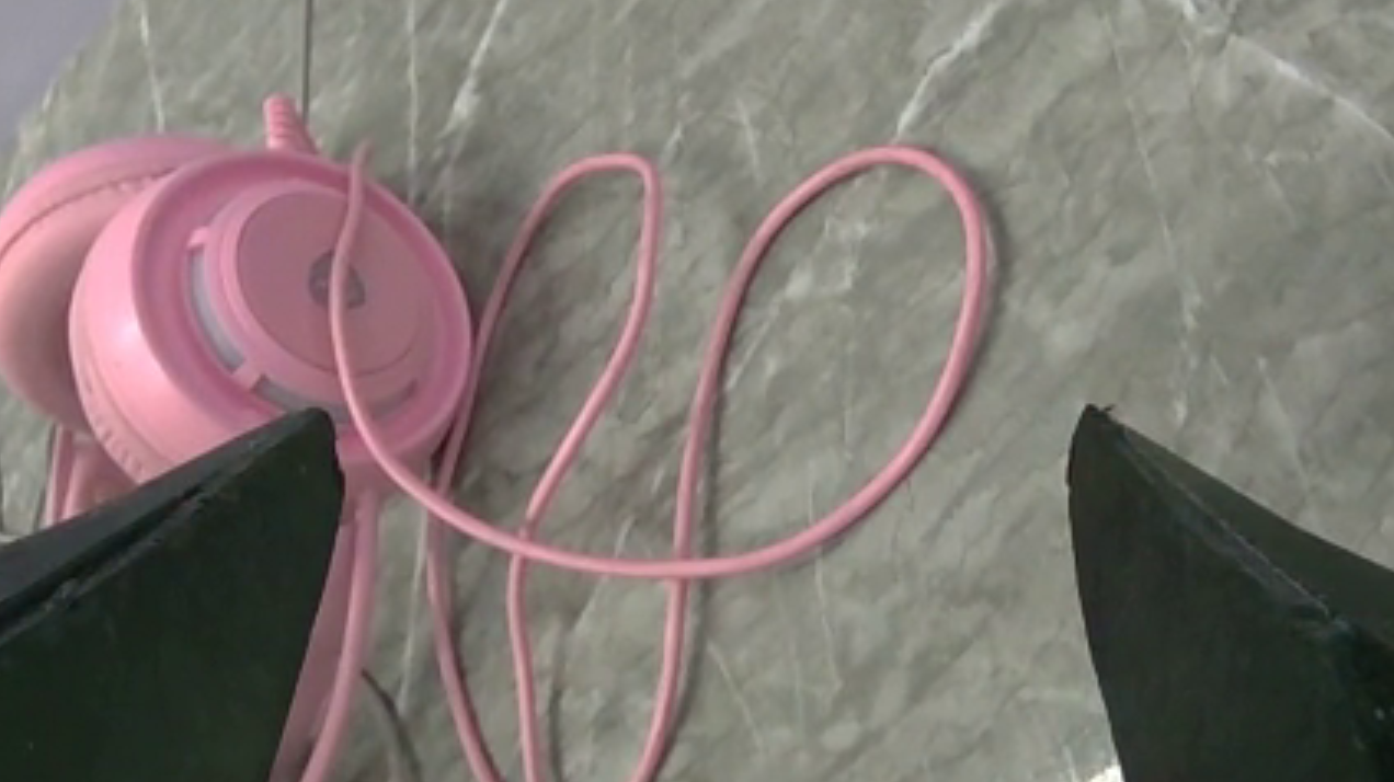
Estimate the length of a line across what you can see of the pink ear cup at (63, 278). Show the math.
True size ~ 8.4 cm
Edge pixels: (11, 384), (132, 140)
Size in pixels = sqrt((132 - 11)**2 + (384 - 140)**2) = 272 px
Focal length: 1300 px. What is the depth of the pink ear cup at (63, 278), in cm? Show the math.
Distance from the camera = focal length * true size / size in pixels = 1300 * 8.4 / 272 = 40.1 cm
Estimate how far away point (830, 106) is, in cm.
32.1
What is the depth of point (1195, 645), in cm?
10.7
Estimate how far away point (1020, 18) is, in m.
0.291
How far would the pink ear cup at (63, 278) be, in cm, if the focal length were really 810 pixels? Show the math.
Distance from the camera = focal length * true size / size in pixels = 810 * 8.4 / 272 = 25.0 cm
